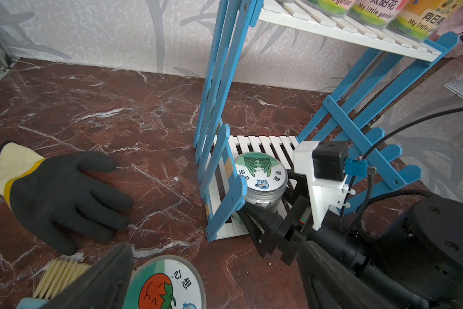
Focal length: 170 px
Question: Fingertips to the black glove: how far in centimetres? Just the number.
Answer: 28.2

